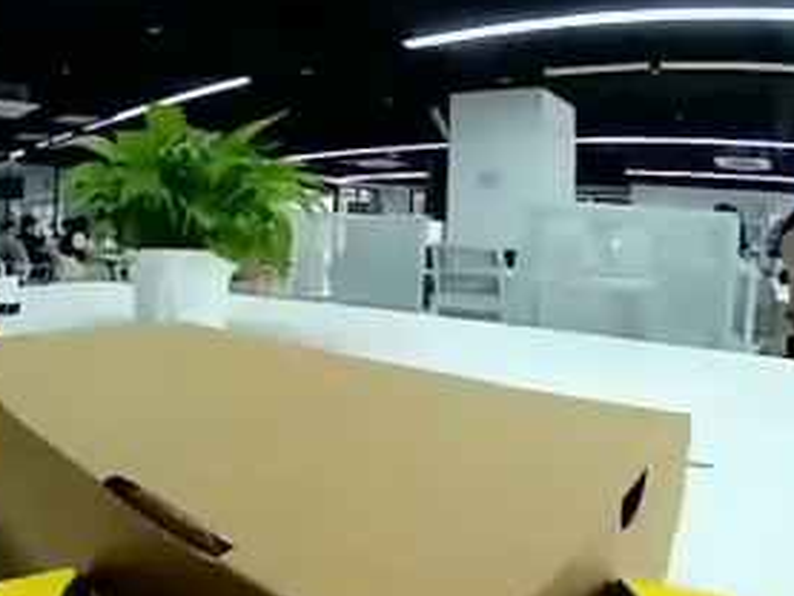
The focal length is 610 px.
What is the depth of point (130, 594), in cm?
11.2
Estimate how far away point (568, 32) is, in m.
3.985
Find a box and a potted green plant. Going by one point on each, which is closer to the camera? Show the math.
Box: at (351, 560), depth ~ 9.1 cm
Potted green plant: at (184, 196), depth ~ 78.0 cm
Comparison: 9.1 < 78.0
Closer: box
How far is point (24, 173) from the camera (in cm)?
552.1
